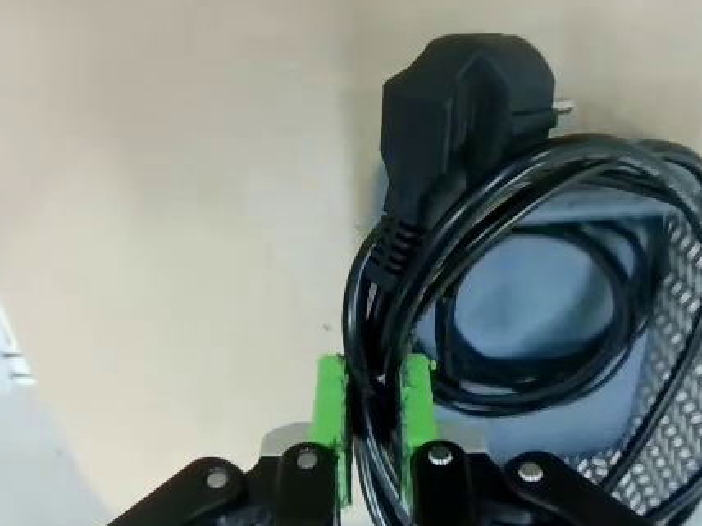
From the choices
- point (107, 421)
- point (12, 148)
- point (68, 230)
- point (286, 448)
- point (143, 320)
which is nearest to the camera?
point (286, 448)

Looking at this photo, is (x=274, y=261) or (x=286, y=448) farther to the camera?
(x=274, y=261)

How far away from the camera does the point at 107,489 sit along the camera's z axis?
1.697 feet

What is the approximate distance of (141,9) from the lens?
31.5 cm

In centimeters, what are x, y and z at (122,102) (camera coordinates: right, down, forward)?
(-14.4, -9.8, 34.3)

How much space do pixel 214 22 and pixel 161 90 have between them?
0.054 m

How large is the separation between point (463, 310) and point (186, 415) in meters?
0.239

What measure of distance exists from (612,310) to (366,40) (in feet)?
0.845

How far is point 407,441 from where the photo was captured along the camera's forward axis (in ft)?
0.389

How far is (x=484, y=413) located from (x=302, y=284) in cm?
16.0

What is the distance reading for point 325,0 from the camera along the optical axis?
0.313 m

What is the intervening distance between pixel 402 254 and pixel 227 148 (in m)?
0.248

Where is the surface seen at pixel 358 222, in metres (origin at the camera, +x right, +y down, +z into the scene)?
(0.005, -0.026, 0.380)

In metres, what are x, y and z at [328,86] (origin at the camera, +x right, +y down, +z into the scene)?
(-0.014, -0.103, 0.337)

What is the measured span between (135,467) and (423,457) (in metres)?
0.468

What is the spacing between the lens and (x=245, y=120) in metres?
0.349

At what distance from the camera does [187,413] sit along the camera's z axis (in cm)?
46.4

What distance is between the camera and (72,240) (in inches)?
15.37

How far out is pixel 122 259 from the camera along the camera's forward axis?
0.397m

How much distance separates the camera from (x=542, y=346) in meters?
0.421

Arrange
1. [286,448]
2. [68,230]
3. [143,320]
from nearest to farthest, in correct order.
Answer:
[286,448] → [68,230] → [143,320]

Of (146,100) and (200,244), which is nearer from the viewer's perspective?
(146,100)

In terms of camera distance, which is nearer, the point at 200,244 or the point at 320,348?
the point at 200,244
